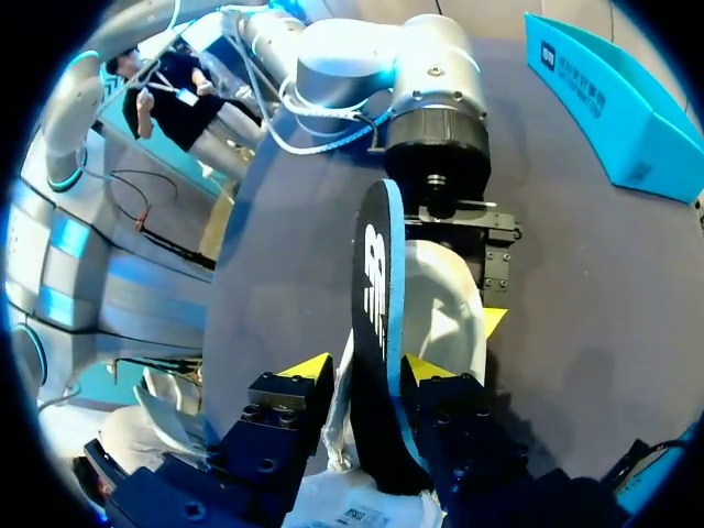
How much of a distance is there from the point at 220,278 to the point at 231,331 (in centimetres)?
10.3

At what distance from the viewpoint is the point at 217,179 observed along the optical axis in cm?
162.7

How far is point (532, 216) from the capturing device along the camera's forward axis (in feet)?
0.65

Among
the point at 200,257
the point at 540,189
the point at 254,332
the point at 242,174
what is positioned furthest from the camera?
the point at 242,174

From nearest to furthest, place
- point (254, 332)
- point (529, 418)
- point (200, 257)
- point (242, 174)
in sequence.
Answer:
point (529, 418) < point (254, 332) < point (200, 257) < point (242, 174)

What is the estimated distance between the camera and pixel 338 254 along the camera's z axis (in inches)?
10.57

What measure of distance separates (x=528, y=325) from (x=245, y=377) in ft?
1.14

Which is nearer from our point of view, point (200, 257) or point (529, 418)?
point (529, 418)

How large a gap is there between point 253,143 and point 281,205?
3.831 ft

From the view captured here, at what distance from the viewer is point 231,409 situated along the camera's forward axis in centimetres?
26.2

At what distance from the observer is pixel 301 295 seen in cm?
27.1

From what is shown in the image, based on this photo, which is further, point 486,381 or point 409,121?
point 486,381

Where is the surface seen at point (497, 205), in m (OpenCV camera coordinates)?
(0.141, -0.072, 0.217)

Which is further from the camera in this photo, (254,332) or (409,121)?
(254,332)

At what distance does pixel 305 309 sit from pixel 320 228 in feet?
0.34

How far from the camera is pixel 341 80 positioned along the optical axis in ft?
0.59

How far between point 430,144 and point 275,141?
45.4 cm

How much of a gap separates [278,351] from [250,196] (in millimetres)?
293

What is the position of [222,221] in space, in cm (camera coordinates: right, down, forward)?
(-132.3, -44.8, 178.0)

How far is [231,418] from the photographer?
25.7 cm

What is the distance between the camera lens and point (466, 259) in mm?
214

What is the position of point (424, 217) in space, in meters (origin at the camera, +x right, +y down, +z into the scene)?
(0.041, -0.040, 0.165)

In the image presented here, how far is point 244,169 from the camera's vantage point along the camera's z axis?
47.16 inches
